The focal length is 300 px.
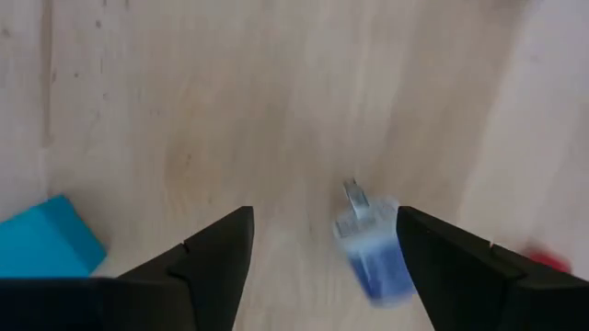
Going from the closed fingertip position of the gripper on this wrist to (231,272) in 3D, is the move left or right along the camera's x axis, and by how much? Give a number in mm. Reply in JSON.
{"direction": "left", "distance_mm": 28}

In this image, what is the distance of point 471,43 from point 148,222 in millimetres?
163

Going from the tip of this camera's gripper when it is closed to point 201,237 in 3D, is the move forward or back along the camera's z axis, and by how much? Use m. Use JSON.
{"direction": "back", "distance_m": 0.031}

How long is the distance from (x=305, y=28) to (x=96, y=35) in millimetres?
80

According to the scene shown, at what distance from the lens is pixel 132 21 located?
0.370 ft

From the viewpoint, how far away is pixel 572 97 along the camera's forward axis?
0.14 metres

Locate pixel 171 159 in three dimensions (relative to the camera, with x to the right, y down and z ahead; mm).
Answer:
(-53, -3, 127)

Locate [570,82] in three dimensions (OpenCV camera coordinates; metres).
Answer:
(0.128, -0.039, 0.138)

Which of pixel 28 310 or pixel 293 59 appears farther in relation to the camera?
pixel 293 59

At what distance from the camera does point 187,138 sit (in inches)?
4.96

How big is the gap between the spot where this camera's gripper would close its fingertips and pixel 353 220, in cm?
2.6

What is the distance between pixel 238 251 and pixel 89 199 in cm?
8.4

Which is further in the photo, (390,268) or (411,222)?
(390,268)

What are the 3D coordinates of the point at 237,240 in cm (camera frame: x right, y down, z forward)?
(-1.7, 2.1, 8.6)

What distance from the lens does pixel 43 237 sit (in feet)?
0.37

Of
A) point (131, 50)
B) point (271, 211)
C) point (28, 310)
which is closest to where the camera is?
point (28, 310)

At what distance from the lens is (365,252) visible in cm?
12.0

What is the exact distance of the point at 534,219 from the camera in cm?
15.5

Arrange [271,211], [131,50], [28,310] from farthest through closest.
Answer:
[271,211] → [131,50] → [28,310]

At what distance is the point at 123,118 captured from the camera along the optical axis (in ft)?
0.40

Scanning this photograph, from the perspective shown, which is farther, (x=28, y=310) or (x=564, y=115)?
(x=564, y=115)

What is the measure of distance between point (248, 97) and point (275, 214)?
0.178ft

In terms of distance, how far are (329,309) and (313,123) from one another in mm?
97

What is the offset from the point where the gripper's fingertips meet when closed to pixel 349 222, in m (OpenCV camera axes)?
(0.013, 0.006, 0.024)

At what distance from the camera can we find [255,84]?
123 millimetres

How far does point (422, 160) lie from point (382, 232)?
0.04 m

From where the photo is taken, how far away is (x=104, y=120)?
121mm
